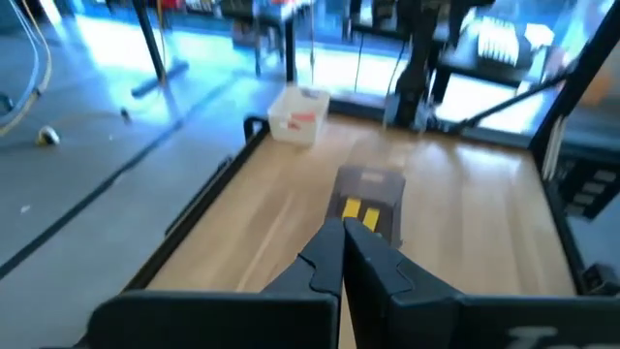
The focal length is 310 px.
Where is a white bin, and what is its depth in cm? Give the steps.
Location: (292, 131)
Endpoints: (269, 109), (323, 120)
Size in pixels = √((323 - 269)² + (120 - 109)²) = 55 px
Real size ≈ 15.3 cm
Distance = focal length × real size / size in pixels = 310 × 15.3 / 55 = 86.2 cm
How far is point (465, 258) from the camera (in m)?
0.597
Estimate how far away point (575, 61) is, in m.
0.719
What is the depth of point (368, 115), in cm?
101.5
